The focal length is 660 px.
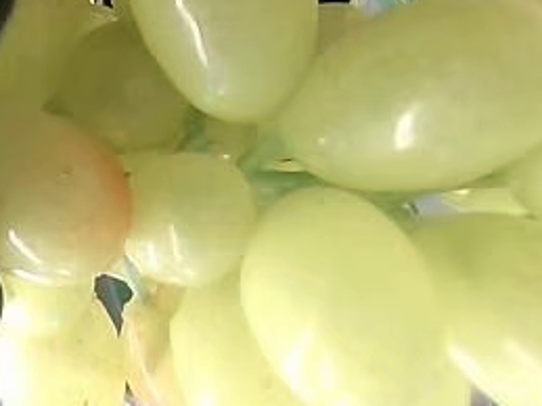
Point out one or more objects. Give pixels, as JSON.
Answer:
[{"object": "grapes", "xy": [365, 134]}]

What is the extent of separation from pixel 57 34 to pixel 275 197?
0.143 ft

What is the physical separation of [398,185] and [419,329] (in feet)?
0.064

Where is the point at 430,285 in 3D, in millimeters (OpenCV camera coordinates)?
(21, 11, 98)

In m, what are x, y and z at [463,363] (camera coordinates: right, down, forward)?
(0.026, 0.022, 0.100)

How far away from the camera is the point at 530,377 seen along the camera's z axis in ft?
0.309

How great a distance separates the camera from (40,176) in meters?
0.085

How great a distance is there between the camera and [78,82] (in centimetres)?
10.2

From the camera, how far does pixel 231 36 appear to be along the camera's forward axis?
8.9 cm

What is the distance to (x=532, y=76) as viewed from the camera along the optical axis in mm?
86

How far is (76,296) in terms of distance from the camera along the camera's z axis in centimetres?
10.6

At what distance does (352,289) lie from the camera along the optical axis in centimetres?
9.3

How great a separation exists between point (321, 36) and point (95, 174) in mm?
42

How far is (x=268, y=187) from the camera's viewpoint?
10.5cm

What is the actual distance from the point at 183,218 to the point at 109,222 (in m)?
0.011
